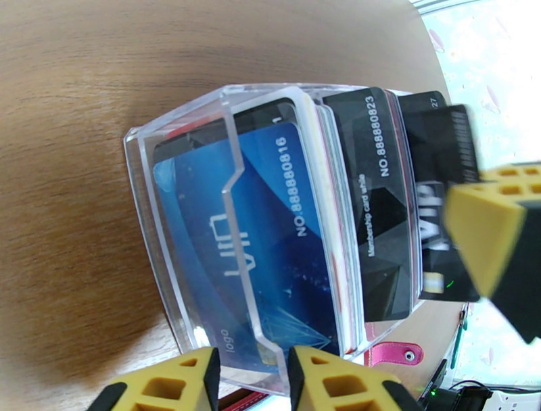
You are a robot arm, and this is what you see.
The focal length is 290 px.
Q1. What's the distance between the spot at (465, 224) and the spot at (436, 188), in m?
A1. It comes to 0.019 m.

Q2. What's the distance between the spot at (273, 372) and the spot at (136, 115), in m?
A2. It comes to 0.105 m.

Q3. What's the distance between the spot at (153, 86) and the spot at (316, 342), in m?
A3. It comes to 0.110 m.

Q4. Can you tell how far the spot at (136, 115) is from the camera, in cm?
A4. Roughly 9.8 cm from the viewpoint.

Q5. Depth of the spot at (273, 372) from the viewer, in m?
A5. Close to 0.085 m.

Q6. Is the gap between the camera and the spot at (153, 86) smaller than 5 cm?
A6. nope

